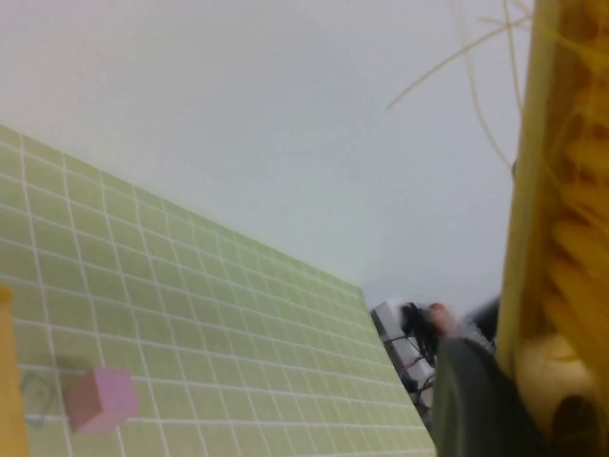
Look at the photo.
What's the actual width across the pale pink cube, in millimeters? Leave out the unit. 56
